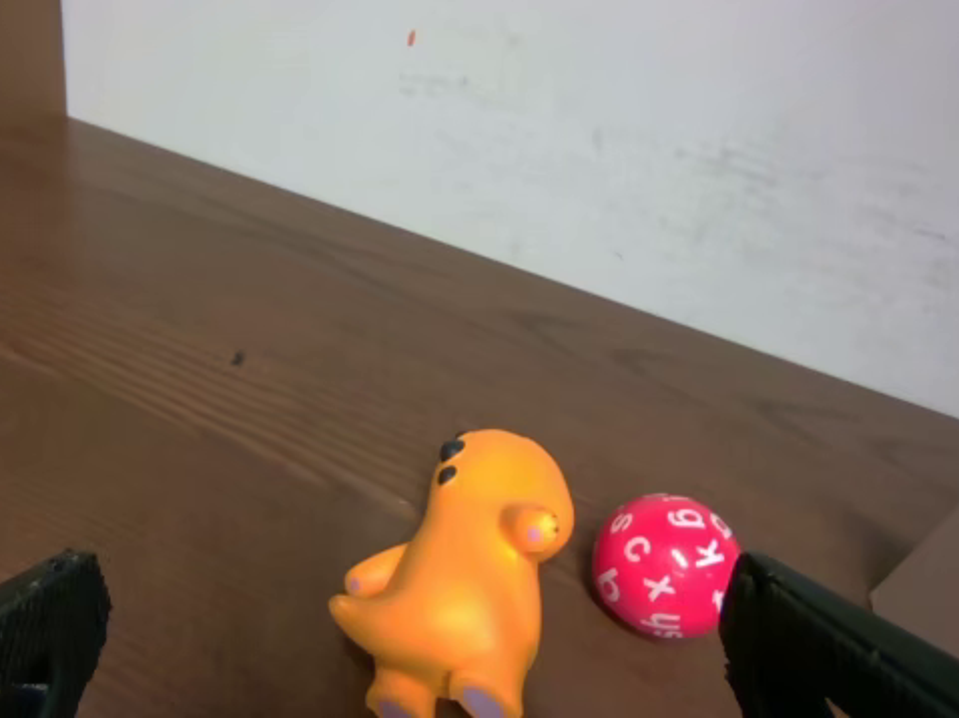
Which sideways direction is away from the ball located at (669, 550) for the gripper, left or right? left
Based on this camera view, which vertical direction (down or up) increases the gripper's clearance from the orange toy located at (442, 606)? up
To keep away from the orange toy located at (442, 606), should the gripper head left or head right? left
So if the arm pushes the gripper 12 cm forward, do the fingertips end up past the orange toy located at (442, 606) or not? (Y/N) Y
